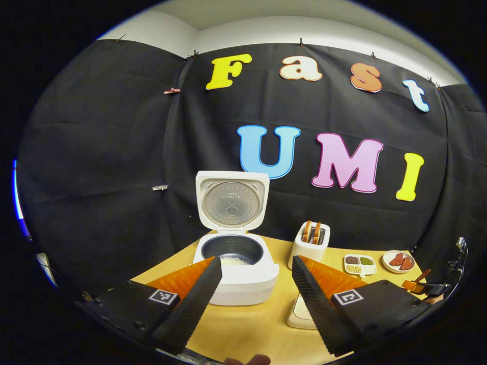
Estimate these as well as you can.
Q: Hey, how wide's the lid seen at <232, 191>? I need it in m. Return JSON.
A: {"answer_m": 0.239}
